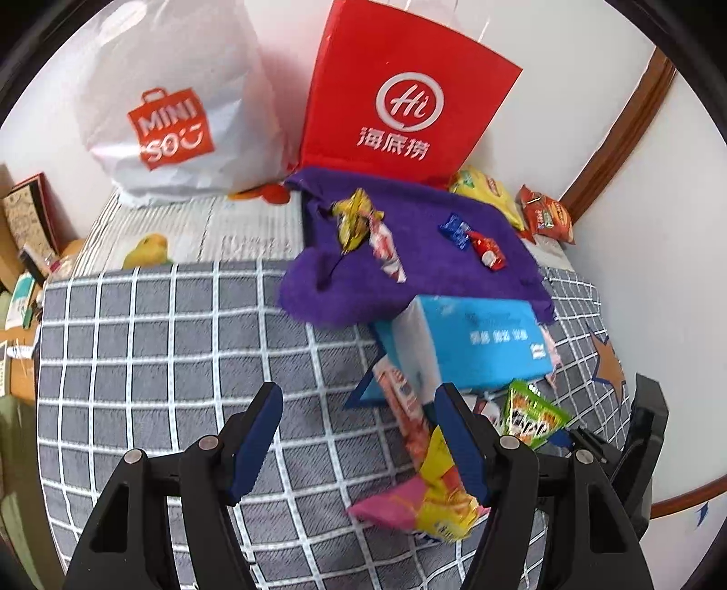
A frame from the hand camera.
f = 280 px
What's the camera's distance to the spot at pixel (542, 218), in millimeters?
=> 490
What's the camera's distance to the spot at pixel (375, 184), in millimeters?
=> 354
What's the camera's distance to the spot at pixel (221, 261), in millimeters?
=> 241
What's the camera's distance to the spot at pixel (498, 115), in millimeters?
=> 375
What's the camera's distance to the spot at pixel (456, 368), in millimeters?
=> 202
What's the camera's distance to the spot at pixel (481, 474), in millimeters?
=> 64
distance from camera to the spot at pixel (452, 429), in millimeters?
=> 89
